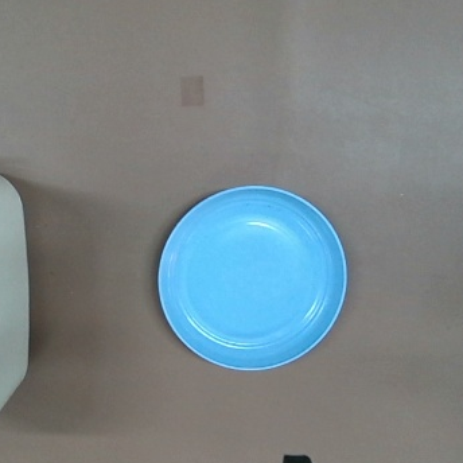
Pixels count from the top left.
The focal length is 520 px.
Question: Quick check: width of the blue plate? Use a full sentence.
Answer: The width of the blue plate is 20.0 centimetres.

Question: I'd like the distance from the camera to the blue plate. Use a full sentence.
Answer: The distance from the camera to the blue plate is 57.0 centimetres.

